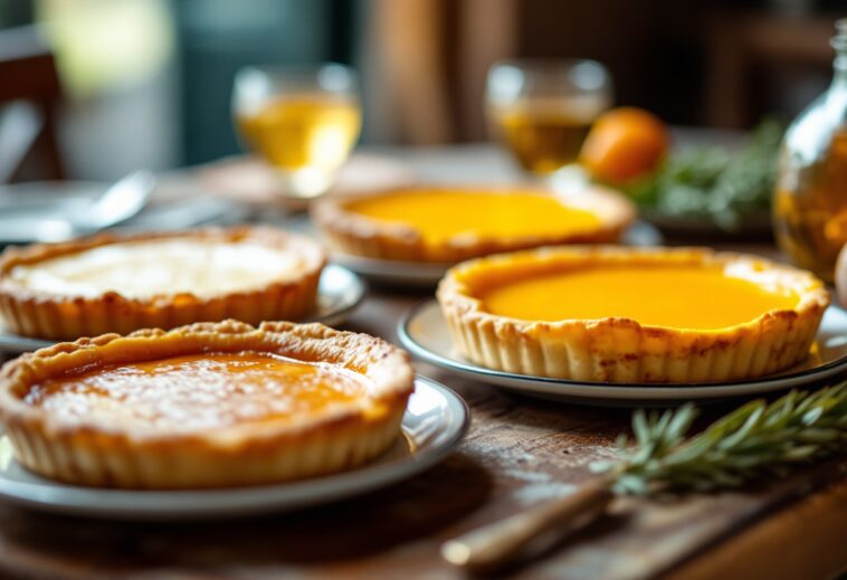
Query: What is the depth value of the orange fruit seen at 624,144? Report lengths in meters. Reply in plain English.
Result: The orange fruit seen at 624,144 appears at a camera distance of 1.221m.
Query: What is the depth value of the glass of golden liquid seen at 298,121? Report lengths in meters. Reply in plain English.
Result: The glass of golden liquid seen at 298,121 appears at a camera distance of 1.202m.
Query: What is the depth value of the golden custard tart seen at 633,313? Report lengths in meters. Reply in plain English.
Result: The golden custard tart seen at 633,313 appears at a camera distance of 0.859m.
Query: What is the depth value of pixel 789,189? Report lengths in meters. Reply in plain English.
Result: Pixel 789,189 appears at a camera distance of 0.965m.
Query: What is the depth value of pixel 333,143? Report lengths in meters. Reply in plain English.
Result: Pixel 333,143 appears at a camera distance of 1.229m.
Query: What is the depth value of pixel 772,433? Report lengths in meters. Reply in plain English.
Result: Pixel 772,433 appears at a camera distance of 0.766m.
